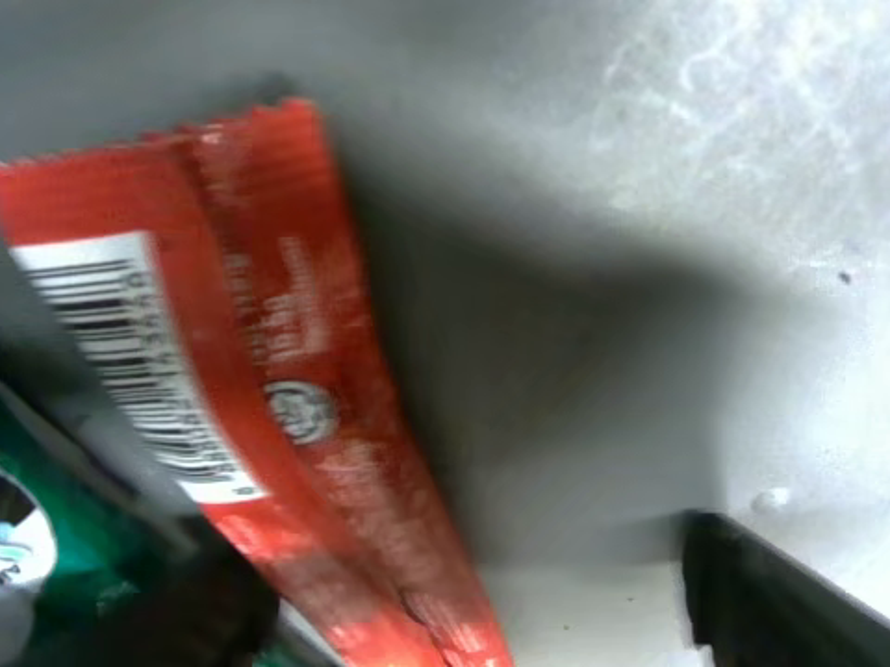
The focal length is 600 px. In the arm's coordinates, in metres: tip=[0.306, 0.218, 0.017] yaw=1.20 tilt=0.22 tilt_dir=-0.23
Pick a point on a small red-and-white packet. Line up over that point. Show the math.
Small red-and-white packet: at (101, 210)
Where the gripper would land: (485, 546)
Offset right in the image ≈ -0.036 m
Offset up in the image ≈ 0.060 m
Image right, in the arm's axes = (cos(yaw), sin(yaw)) = (cos(1.20), sin(1.20)) = (0.362, 0.932)
Image up, in the arm's axes = (-sin(yaw), cos(yaw)) = (-0.932, 0.362)
Move = offset right × image right + offset up × image up = -0.036 × (0.362, 0.932) + 0.060 × (-0.932, 0.362) = (-0.069, -0.012) m
Goal = tip + move = (0.306, 0.218) + (-0.069, -0.012) = (0.237, 0.206) m
Distance to move = √((-0.069)² + (-0.012)²) = 0.070 m
Lined up to begin with (within 0.02 m)? 0.070 ≥ 0.02, so no
